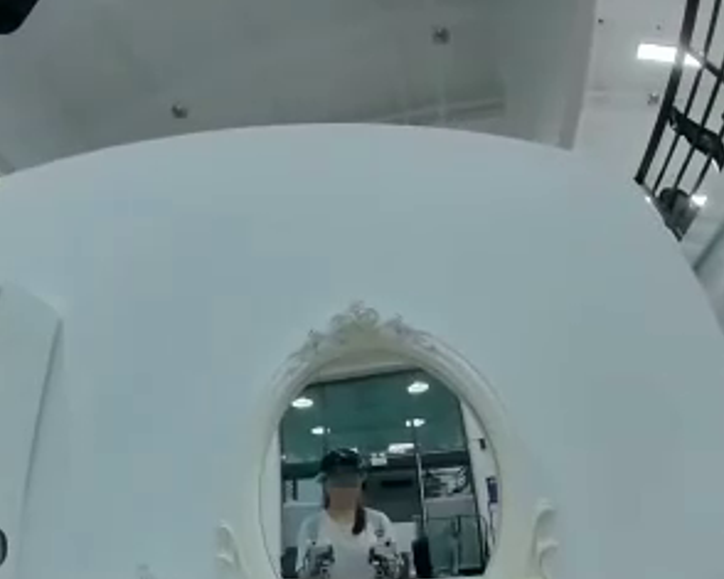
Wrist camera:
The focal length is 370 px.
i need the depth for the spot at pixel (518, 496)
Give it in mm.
The spot at pixel (518, 496) sits about 598 mm away.
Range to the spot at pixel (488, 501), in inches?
I'd estimate 24.9 in.
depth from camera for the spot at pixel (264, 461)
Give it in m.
The camera is 0.692 m from the spot at pixel (264, 461).
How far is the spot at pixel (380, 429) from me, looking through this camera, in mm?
737 mm from the camera.
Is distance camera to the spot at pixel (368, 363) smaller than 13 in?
no
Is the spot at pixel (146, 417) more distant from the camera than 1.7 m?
no
